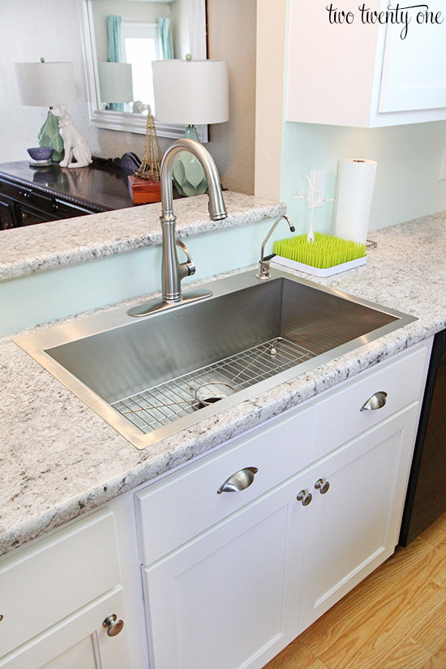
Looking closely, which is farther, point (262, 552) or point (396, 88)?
point (396, 88)

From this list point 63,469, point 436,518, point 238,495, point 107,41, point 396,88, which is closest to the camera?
point 63,469

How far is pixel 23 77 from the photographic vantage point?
3.37 m

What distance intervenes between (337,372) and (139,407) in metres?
0.47

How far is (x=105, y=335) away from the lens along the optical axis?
4.24 feet

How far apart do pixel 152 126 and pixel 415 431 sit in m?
1.81

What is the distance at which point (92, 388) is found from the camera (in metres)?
1.28

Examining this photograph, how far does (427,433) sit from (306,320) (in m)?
0.45

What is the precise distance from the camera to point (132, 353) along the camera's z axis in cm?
136

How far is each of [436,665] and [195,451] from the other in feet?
3.36

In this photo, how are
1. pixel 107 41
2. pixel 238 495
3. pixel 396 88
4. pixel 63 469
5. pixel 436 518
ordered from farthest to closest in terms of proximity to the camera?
pixel 107 41 > pixel 436 518 > pixel 396 88 > pixel 238 495 > pixel 63 469

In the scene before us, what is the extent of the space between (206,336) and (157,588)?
688 millimetres

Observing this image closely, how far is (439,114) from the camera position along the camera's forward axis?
1654 millimetres

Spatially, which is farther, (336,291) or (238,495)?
(336,291)

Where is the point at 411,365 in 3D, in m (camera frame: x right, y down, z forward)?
(0.46, 0.08, 1.37)

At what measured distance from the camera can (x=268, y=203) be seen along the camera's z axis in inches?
67.1

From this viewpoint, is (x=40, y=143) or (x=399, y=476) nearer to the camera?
(x=399, y=476)

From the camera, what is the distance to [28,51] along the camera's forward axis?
381 cm

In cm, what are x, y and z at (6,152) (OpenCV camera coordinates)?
(-153, -129, 396)

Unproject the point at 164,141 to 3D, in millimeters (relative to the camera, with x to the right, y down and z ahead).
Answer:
(-288, -945, 2738)

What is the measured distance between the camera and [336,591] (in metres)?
1.46

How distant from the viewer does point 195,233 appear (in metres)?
1.52

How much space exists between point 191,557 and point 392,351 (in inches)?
24.3
